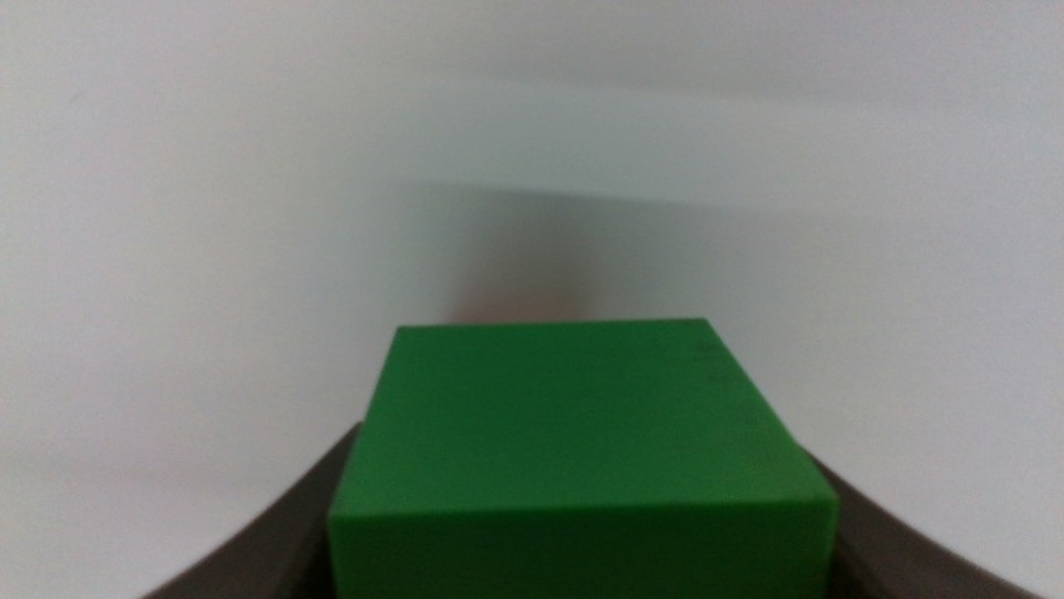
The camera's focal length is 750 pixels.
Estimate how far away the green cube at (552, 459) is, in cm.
9.6
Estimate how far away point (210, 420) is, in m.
0.232
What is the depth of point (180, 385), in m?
0.231
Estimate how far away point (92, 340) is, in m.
0.228
